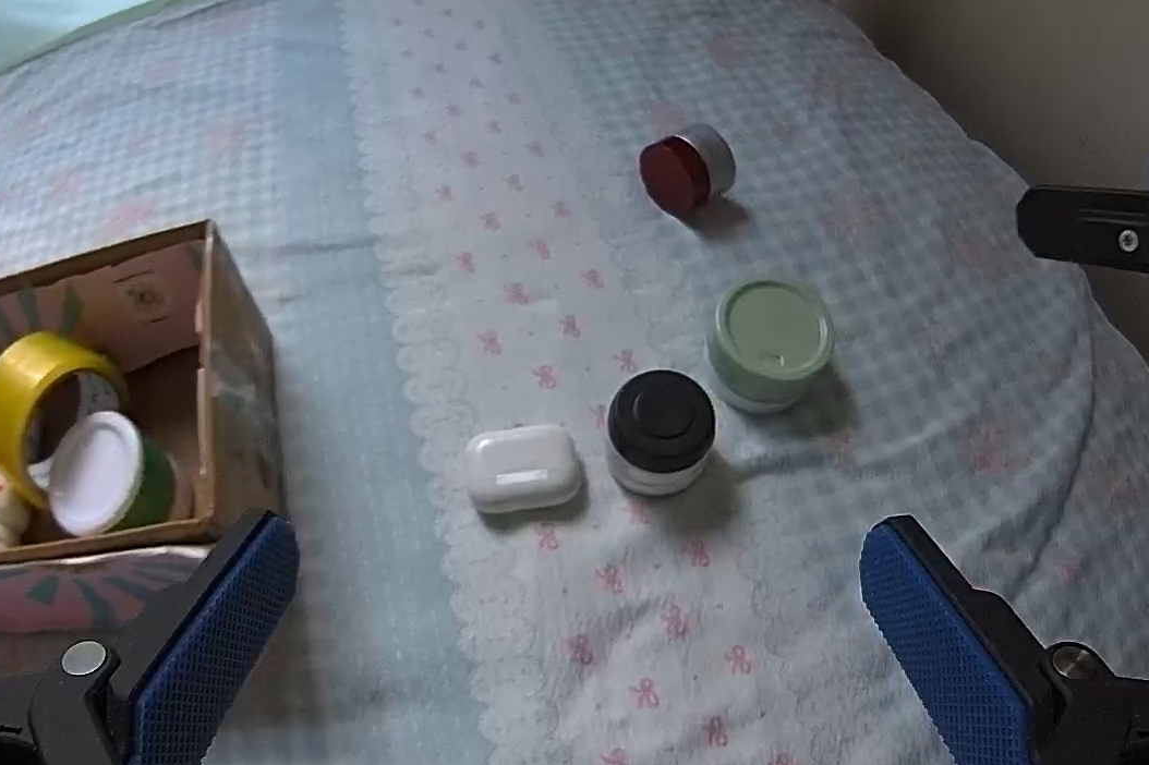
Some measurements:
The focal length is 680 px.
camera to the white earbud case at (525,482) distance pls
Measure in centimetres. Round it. Roughly 33 cm
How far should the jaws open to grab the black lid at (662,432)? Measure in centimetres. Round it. Roughly 5 cm
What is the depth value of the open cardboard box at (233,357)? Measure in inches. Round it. Roughly 12 in
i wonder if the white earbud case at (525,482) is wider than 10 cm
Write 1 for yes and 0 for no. 0
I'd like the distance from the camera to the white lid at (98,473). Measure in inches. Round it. Roughly 11 in
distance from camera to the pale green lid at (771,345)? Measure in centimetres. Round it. Roughly 35 cm
